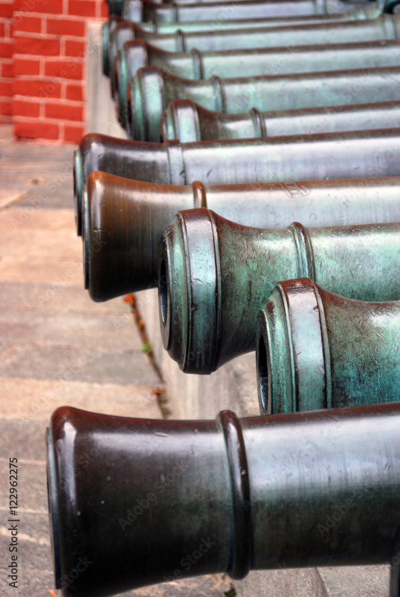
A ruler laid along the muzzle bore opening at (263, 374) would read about 0.12 meters.
